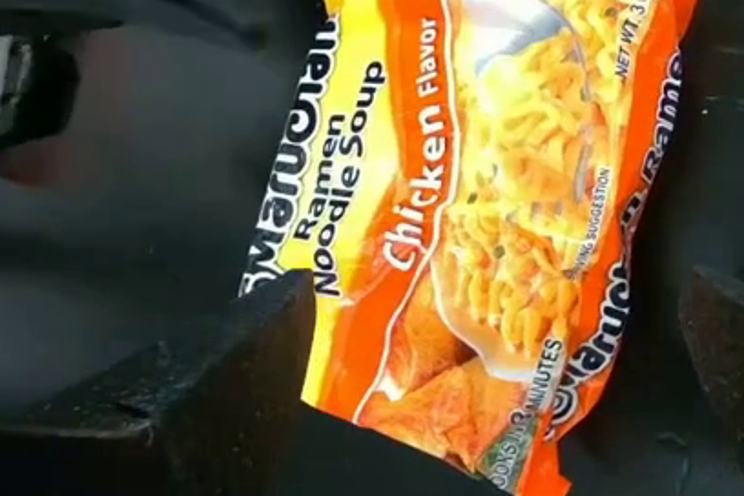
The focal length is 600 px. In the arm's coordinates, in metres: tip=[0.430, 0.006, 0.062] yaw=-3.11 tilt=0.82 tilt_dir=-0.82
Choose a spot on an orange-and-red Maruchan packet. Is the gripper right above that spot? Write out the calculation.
Orange-and-red Maruchan packet: at (482, 119)
Going straight down, the gripper lands at: (557, 303)
Gap right in the picture ≈ -0.016 m
Gap up in the picture ≈ 0.043 m
Picture right, in the arm's axes = (cos(yaw), sin(yaw)) = (cos(-3.11), sin(-3.11)) = (-1.000, -0.032)
Picture up, in the arm's axes = (-sin(yaw), cos(yaw)) = (0.032, -1.000)
Move = gap right * picture right + gap up * picture up = -0.016 * (-1.000, -0.032) + 0.043 * (0.032, -1.000) = (0.017, -0.042) m
New position = tip + move = (0.430, 0.006) + (0.017, -0.042) = (0.447, -0.036) m
Distance to move = sqrt(0.017^2 + (-0.042)^2) = 0.045 m
Lined up (within 0.02 m)? 0.045 >= 0.02, so no
